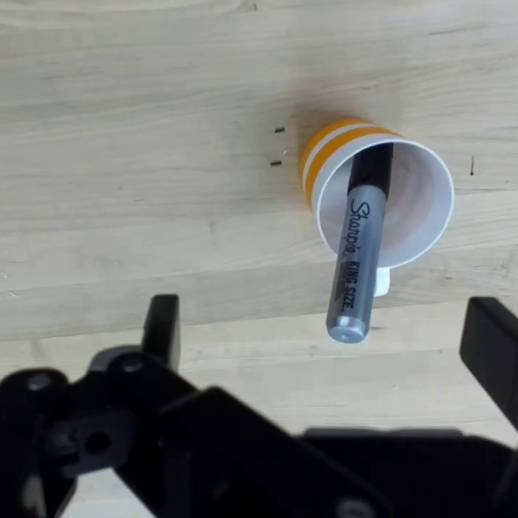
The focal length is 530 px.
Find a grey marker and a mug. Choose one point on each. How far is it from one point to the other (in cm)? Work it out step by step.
Grey marker: pixel (369, 177), depth ≈ 29.4 cm
Mug: pixel (420, 200), depth ≈ 30.6 cm
Gap in the image plane ≈ 3.5 cm
Depth gap = 30.6 − 29.4 = 1.2 cm
Total distance = √(gap in the image plane² + depth gap²) = √(3.5² + 1.2²) = 3.7 cm
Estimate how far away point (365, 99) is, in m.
0.335
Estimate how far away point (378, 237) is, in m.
0.277
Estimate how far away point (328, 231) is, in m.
0.296
